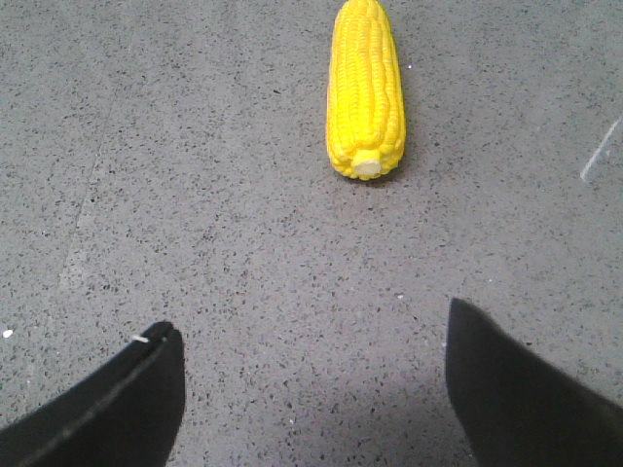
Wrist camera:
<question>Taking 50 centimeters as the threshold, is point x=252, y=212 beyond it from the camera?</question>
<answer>no</answer>
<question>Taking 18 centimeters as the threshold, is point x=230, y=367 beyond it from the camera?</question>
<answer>yes</answer>
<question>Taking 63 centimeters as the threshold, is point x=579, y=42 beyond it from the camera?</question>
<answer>no</answer>
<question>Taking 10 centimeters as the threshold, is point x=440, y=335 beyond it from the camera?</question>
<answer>yes</answer>
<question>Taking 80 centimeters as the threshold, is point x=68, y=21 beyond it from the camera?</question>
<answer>no</answer>
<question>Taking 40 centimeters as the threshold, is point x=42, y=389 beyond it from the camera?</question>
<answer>no</answer>
